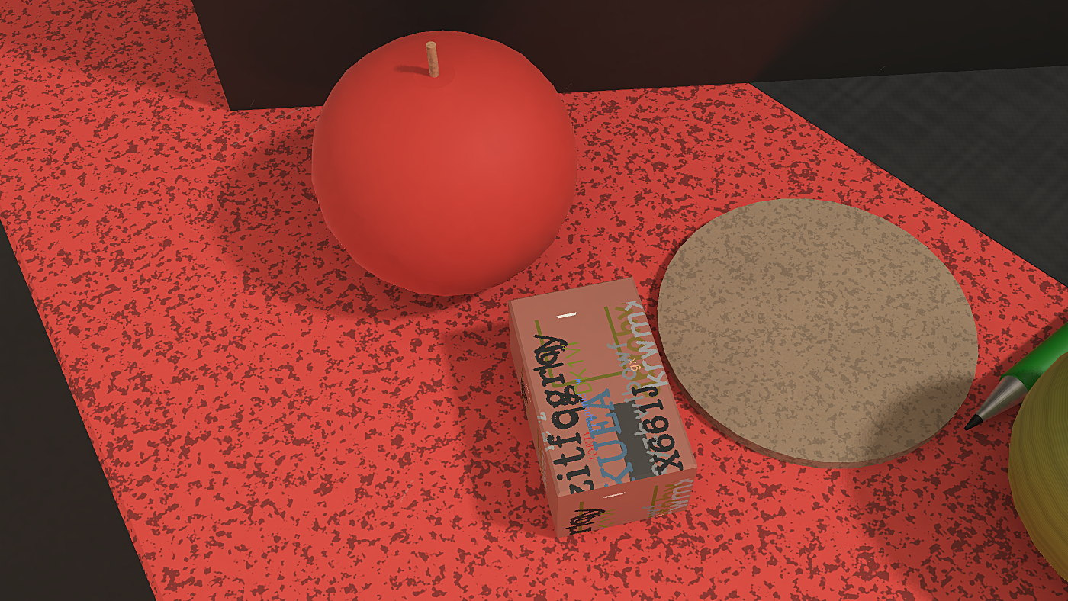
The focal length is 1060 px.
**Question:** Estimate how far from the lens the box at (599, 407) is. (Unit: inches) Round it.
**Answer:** 11in

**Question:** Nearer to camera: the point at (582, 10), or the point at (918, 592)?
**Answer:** the point at (918, 592)

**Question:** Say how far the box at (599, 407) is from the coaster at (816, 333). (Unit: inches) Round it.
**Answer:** 3in

